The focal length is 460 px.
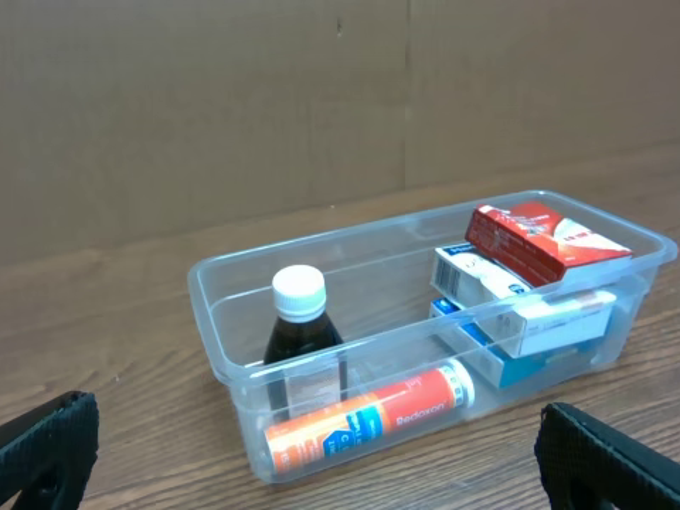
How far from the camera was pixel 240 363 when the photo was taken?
36.2cm

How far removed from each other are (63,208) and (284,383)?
443 mm

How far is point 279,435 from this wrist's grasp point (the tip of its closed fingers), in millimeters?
179

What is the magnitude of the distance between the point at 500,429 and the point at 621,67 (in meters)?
0.706

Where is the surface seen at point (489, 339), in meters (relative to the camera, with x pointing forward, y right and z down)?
(0.301, 0.096, 0.054)

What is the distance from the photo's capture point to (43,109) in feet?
1.595

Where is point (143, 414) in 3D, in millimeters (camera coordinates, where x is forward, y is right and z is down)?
(323, -141, 115)

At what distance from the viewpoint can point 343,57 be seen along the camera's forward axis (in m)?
0.587

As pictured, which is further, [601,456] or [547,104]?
[547,104]

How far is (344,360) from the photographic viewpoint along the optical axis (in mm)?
245

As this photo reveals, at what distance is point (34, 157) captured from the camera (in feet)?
1.649

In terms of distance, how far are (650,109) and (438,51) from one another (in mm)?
450

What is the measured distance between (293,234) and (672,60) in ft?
2.341

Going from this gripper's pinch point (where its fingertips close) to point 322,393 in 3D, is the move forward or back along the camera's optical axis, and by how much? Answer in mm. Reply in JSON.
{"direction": "forward", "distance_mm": 160}

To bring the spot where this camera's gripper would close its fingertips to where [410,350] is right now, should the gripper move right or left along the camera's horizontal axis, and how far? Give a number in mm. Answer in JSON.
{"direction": "right", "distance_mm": 46}

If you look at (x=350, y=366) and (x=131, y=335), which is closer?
(x=350, y=366)

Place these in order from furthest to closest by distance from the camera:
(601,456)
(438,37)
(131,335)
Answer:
1. (438,37)
2. (131,335)
3. (601,456)

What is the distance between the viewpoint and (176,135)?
0.550 meters

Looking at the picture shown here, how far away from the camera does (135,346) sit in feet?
1.284

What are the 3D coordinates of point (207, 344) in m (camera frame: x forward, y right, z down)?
(0.235, -0.069, 0.047)

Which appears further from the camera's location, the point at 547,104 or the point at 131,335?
the point at 547,104

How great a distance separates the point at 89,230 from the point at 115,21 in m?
0.244

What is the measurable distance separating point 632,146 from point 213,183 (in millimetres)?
740

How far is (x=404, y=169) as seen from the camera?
69.0 cm

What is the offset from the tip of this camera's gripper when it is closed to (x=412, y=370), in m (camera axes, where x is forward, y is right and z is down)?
(0.183, 0.049, 0.035)

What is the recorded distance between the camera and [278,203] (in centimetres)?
63.8

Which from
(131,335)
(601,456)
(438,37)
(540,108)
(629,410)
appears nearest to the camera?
(601,456)
